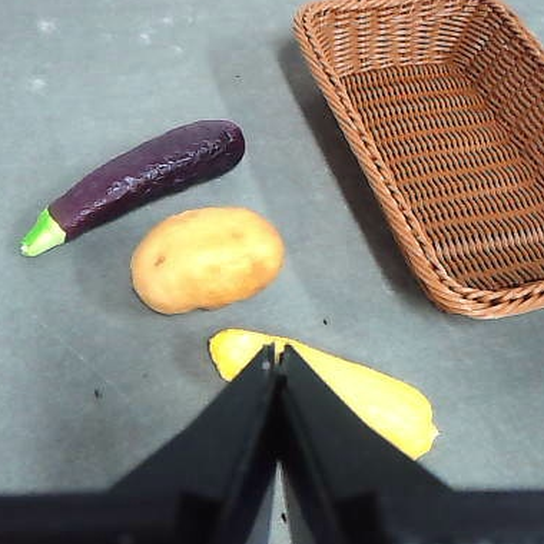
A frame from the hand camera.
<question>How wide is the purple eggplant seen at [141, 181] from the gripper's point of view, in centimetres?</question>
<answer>3.7</answer>
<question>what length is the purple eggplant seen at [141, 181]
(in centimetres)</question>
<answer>15.8</answer>
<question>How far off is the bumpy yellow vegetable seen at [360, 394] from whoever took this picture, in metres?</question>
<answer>0.352</answer>
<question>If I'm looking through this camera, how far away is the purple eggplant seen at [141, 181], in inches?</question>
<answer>17.1</answer>
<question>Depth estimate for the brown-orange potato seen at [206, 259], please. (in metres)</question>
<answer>0.379</answer>
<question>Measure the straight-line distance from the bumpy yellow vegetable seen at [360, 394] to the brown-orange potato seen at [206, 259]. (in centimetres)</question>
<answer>11.5</answer>
